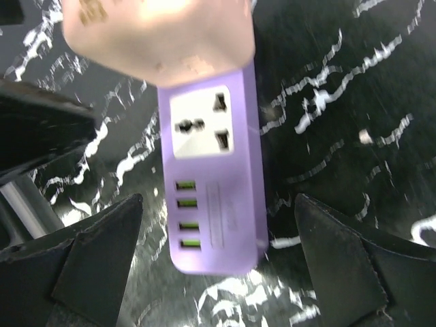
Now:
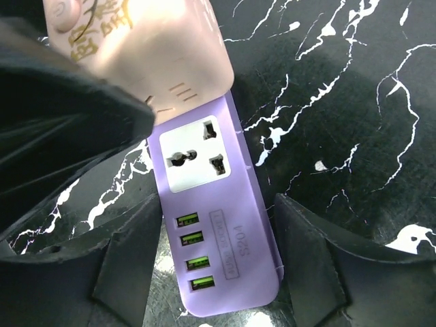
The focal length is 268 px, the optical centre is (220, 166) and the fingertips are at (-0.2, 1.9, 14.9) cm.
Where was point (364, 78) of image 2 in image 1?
[431, 43]
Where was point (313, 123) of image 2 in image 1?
[364, 89]
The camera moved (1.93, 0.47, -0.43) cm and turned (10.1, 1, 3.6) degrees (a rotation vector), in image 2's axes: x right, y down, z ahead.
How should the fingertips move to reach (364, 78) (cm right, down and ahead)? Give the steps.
In image 1: (431, 43)
Lens distortion: small
Corrected for the turn = (431, 43) rotated by (-10.1, -1, -3.6) degrees = (404, 86)
Parallax in x = 404 - 364 = 40 px
Pixels from centre = 404 - 220 = 184 px
Depth = (focal length * move right - pixels from centre * move ahead) / parallax = (268 * 1.93 - 184 * (-0.43)) / 40 = (517.24 - (-79.12)) / 40 = 596.36 / 40 = 14.9 cm
Right of the camera = (x - centre x) * depth / focal length = (364 - 220) * 14.9 / 268 = 8.0 cm
Down from the camera = (y - centre y) * depth / focal length = (78 - 166) * 14.9 / 268 = -4.9 cm
From the fingertips = (right, down, depth) - fingertips = (8.0, -4.9, 14.9) - (-0.2, 1.9, 14.9) = (8.2, -6.8, 0.0) cm
Between the fingers? no
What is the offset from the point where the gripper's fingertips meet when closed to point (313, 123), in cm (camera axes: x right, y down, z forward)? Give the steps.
In image 1: (364, 89)
Lens distortion: small
Corrected for the turn = (364, 89) rotated by (-10.1, -1, -3.6) degrees = (350, 130)
Parallax in x = 350 - 313 = 37 px
Pixels from centre = 350 - 220 = 130 px
Depth = (focal length * move right - pixels from centre * move ahead) / parallax = (268 * 1.93 - 130 * (-0.43)) / 37 = (517.24 - (-55.9)) / 37 = 573.14 / 37 = 15.5 cm
Right of the camera = (x - centre x) * depth / focal length = (313 - 220) * 15.5 / 268 = 5.4 cm
Down from the camera = (y - centre y) * depth / focal length = (123 - 166) * 15.5 / 268 = -2.5 cm
From the fingertips = (right, down, depth) - fingertips = (5.4, -2.5, 15.5) - (-0.2, 1.9, 14.9) = (5.6, -4.4, 0.6) cm
Between the fingers? no
